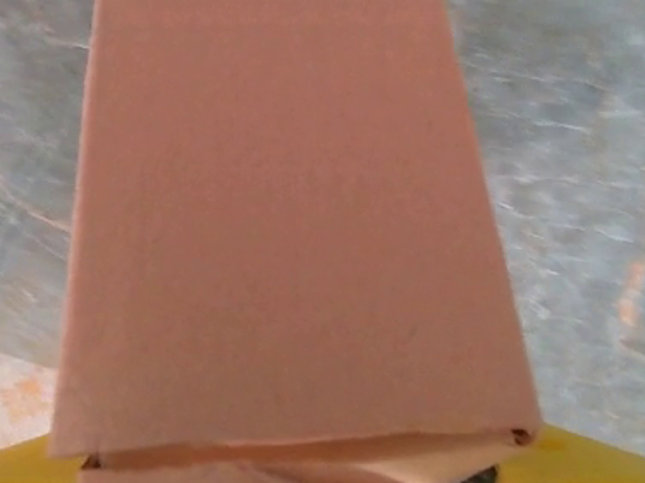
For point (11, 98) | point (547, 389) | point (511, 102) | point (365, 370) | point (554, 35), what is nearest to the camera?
point (365, 370)

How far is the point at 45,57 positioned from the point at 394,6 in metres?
0.156

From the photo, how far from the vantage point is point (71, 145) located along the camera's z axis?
246 millimetres

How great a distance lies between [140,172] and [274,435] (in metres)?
0.030

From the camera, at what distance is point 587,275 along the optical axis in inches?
9.13

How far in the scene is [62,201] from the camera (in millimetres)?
301

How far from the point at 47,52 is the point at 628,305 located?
21.2cm

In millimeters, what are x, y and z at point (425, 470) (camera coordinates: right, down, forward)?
(10, 23, 69)

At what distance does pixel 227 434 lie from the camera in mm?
62

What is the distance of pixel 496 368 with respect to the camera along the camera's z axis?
65 mm

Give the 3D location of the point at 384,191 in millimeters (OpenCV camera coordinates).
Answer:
(6, -5, 70)

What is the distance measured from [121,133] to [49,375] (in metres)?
0.813

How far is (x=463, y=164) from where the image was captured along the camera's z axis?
0.237 feet

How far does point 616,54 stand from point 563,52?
1.1cm

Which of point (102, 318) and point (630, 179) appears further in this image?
point (630, 179)

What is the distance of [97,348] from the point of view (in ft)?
0.209

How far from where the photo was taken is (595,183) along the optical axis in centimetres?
18.3

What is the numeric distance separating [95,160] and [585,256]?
0.186m

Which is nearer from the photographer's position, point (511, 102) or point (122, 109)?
point (122, 109)

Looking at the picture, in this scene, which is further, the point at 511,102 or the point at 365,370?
the point at 511,102

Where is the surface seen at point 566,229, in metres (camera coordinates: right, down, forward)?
(0.075, -0.004, 0.208)

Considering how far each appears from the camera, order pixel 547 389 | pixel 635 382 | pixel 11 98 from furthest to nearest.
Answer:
pixel 547 389
pixel 635 382
pixel 11 98

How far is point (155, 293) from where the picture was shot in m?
0.066
